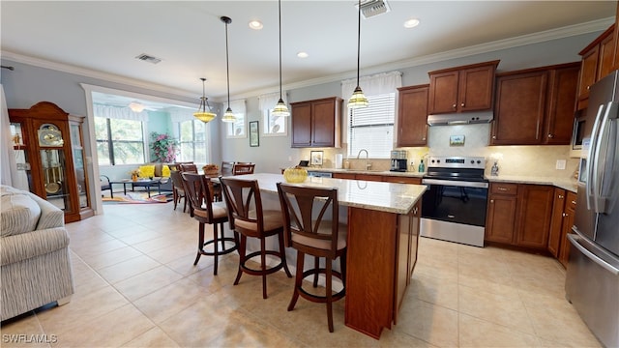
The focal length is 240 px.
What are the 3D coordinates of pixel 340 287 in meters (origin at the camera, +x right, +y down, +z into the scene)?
(0.29, 1.04, 2.18)

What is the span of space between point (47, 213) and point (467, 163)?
4492 mm

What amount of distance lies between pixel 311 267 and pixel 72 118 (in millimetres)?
4871

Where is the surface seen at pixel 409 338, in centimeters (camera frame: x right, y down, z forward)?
(68, 112, 162)

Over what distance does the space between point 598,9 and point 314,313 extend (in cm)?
415

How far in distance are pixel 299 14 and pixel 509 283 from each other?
3473mm

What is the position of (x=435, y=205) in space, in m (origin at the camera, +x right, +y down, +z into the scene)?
(1.76, 0.44, 3.33)

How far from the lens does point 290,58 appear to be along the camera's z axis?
12.7 ft

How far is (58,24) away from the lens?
2.86 metres

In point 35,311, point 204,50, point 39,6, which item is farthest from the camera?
point 204,50

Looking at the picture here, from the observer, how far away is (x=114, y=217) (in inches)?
176

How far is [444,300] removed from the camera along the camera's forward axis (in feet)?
6.68

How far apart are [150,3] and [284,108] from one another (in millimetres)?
1704

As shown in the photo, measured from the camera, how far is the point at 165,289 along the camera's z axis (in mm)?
2164

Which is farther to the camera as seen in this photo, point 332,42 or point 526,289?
point 332,42

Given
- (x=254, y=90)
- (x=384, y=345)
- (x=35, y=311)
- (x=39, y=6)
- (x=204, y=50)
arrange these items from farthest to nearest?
1. (x=254, y=90)
2. (x=204, y=50)
3. (x=39, y=6)
4. (x=35, y=311)
5. (x=384, y=345)

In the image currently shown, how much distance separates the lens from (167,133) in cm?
893

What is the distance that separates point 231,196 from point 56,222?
134 centimetres

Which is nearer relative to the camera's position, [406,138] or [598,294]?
[598,294]

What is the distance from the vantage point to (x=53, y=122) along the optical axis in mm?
3926

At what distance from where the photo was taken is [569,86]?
9.16 ft

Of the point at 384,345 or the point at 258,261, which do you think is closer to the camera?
the point at 384,345

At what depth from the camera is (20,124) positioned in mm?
3668
